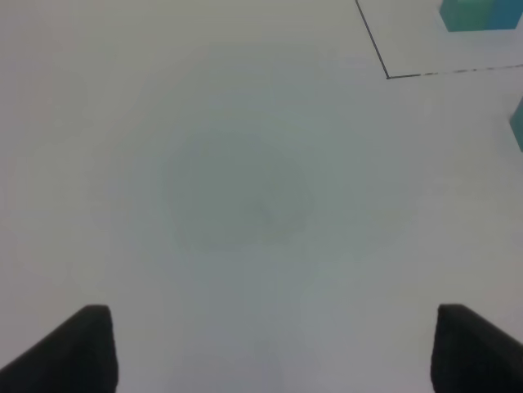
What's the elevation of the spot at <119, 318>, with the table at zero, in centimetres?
0.0
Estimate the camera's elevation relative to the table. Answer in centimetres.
36.4
